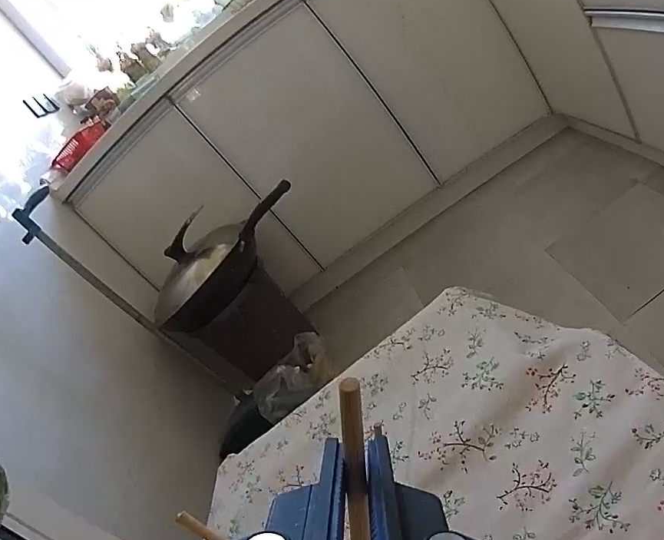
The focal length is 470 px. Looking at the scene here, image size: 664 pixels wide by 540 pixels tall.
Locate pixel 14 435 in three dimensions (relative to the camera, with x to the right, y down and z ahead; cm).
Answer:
(-51.2, 24.1, 59.7)

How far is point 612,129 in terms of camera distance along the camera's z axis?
0.950m

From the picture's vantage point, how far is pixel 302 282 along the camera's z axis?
1366mm

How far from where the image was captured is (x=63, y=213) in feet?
3.661

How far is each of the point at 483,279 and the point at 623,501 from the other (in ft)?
2.512

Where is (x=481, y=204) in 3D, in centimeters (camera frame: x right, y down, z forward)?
(41.0, -18.8, 126.1)

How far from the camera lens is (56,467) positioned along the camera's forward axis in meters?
0.635

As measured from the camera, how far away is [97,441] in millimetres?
762

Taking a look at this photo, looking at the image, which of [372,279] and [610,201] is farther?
[372,279]

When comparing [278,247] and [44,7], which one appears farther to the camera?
[44,7]

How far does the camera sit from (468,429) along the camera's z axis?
1.425 ft

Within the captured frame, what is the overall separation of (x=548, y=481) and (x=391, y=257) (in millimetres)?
1046

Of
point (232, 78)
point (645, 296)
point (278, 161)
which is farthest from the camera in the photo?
point (278, 161)

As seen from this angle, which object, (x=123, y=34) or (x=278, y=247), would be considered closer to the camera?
(x=278, y=247)

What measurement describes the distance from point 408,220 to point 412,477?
972mm

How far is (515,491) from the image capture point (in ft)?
1.181

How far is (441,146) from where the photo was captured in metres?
1.236

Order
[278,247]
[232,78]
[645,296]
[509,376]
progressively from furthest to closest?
[278,247] > [232,78] > [645,296] > [509,376]

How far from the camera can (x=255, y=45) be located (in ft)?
3.469

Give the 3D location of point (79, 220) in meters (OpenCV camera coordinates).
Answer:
(-0.691, -0.157, 1.168)

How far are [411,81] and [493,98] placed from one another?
23.9cm

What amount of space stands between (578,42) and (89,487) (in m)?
1.282

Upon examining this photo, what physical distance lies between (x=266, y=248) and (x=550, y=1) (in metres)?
0.951
